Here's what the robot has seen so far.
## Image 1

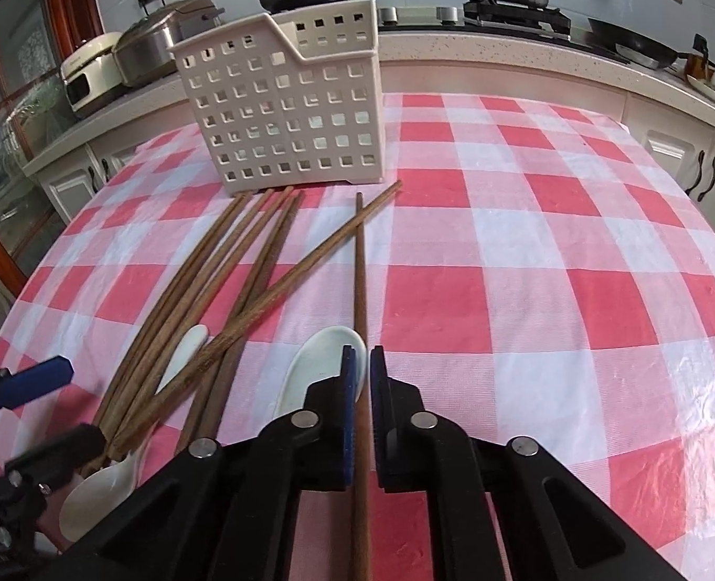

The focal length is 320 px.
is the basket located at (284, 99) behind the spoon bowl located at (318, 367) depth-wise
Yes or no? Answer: Yes.
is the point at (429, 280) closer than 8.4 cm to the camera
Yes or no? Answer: No.
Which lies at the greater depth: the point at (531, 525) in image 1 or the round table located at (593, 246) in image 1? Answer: That's the round table located at (593, 246) in image 1.
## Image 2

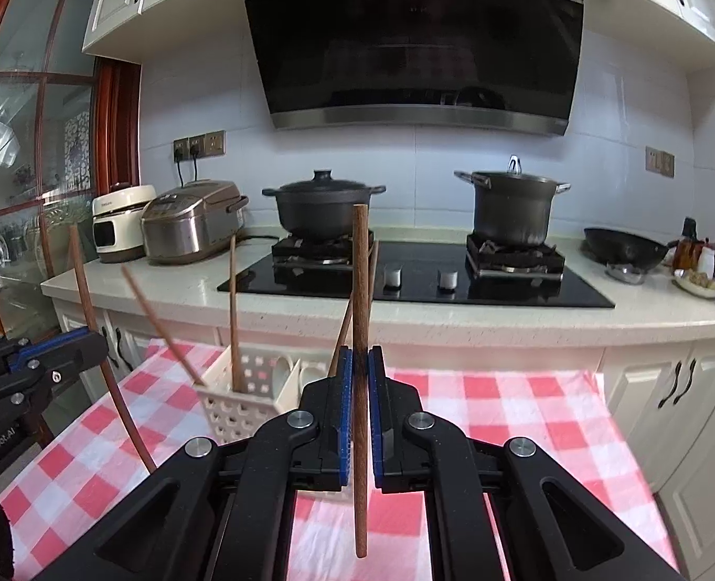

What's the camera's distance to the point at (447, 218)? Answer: Roughly 100.5 cm.
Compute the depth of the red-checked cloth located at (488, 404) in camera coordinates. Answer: The depth is 43.1 cm.
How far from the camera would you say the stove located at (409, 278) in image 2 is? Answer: Roughly 65.5 cm.
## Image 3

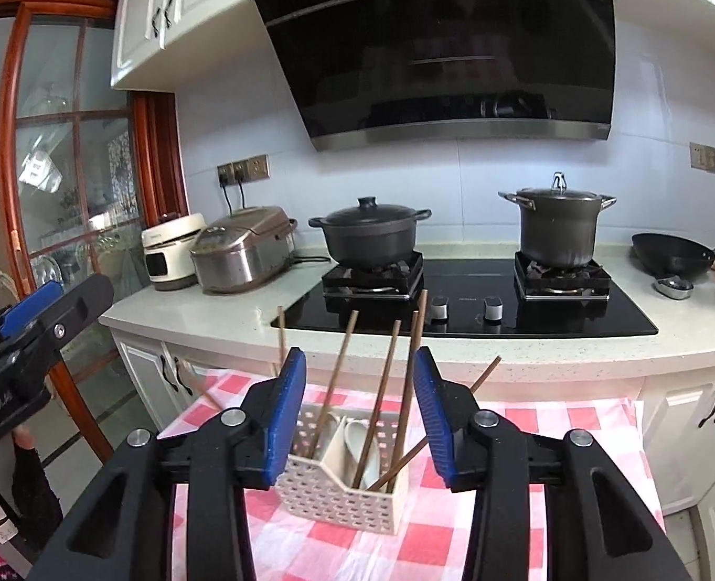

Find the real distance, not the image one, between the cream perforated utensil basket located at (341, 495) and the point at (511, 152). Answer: Somewhere around 97.0 cm.
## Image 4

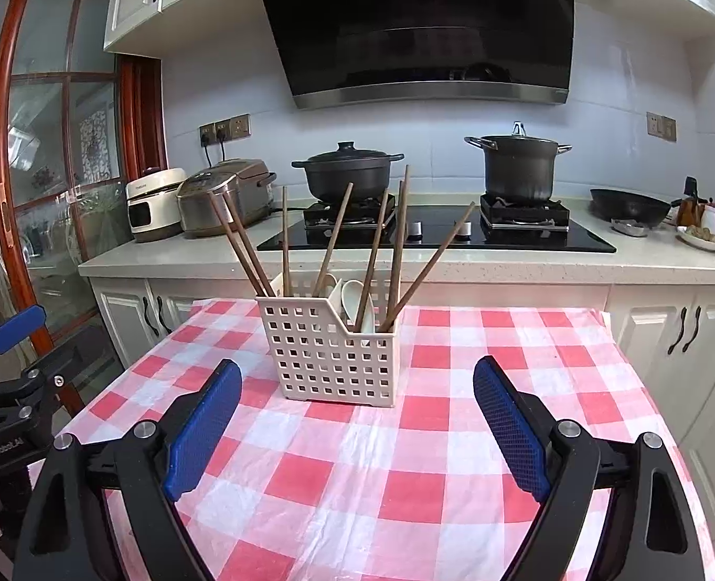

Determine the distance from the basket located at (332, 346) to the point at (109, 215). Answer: About 155.6 cm apart.
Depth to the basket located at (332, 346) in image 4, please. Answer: The depth is 34.4 cm.
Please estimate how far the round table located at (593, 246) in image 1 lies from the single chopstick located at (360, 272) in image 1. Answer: My estimate is 16.4 cm.
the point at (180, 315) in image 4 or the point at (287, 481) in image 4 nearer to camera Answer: The point at (287, 481) in image 4 sits closer.
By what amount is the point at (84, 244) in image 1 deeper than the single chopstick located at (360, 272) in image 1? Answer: The gap is 8.9 cm.
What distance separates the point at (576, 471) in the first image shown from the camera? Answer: Roughly 10.1 cm from the viewpoint.
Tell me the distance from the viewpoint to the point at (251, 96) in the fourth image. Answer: 105.6 cm from the camera.
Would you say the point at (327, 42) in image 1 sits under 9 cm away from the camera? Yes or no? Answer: No.
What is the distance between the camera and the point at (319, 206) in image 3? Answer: The point at (319, 206) in image 3 sits about 111.6 cm away.
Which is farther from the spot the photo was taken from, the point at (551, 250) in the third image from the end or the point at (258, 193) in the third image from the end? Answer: The point at (258, 193) in the third image from the end lies farther out.
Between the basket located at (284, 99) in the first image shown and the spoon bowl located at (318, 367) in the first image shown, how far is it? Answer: Estimated: 18.2 cm.
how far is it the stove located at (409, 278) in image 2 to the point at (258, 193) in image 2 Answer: It comes to 70.7 cm.
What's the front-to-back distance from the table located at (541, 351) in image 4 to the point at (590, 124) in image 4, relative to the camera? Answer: The point at (590, 124) in image 4 is 39.0 cm farther back.
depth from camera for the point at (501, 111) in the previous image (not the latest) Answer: 70.5 cm.
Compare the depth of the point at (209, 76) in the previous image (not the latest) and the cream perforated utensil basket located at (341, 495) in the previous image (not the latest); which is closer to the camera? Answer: The cream perforated utensil basket located at (341, 495) in the previous image (not the latest).
